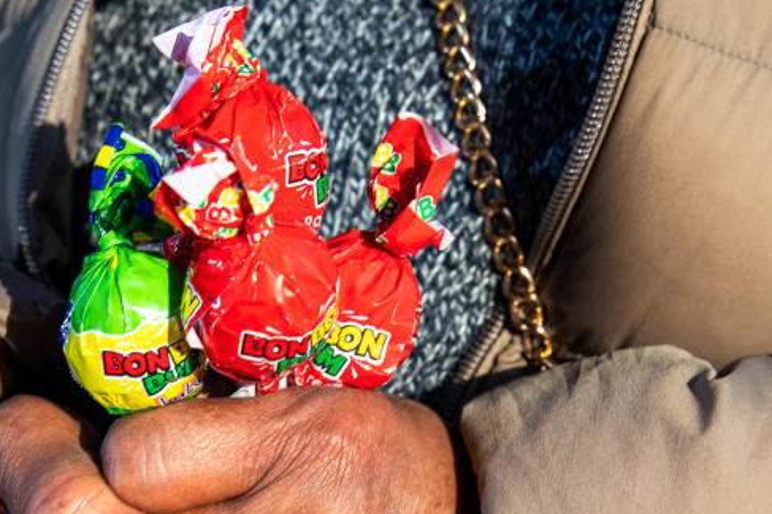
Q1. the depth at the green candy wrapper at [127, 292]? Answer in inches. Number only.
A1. 12.6

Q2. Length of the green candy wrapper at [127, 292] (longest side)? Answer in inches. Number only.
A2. 2.3

